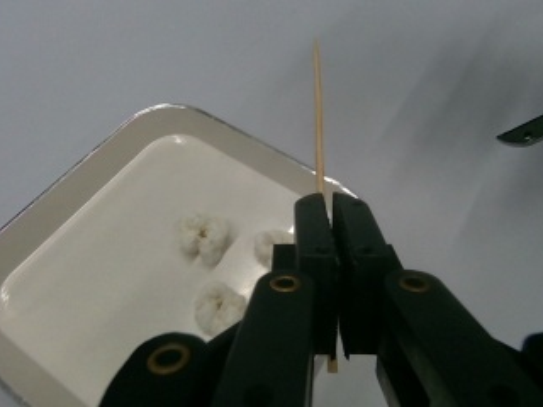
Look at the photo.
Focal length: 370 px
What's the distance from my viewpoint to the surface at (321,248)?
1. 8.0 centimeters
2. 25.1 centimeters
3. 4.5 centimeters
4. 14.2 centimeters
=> 1
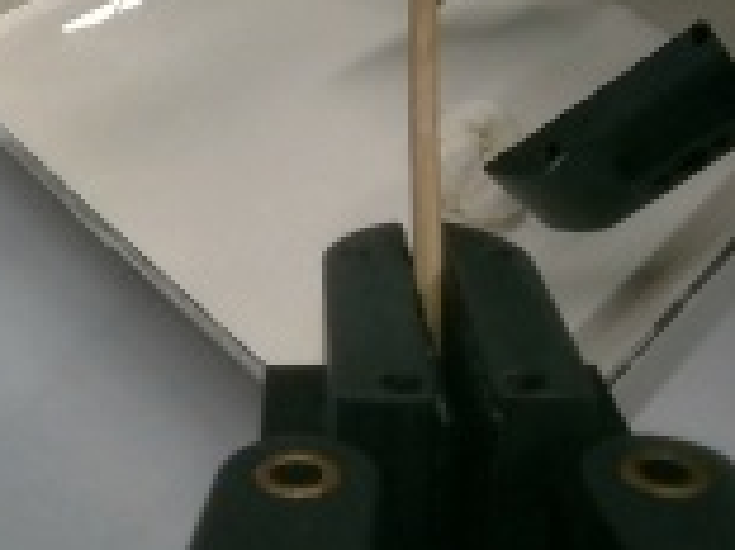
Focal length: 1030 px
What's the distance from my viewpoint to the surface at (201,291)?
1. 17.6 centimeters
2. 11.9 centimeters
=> 1
